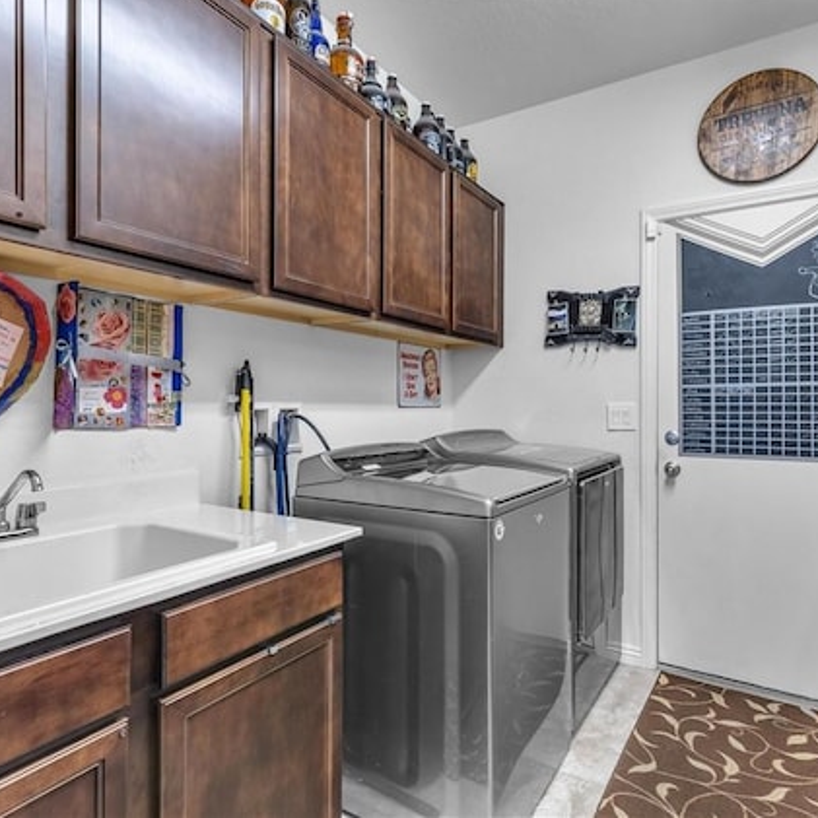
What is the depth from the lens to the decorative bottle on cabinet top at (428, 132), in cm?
241.4
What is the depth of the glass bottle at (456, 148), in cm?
260.7
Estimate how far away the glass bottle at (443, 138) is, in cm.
251.9
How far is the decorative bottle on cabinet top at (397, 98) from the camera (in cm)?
219.5
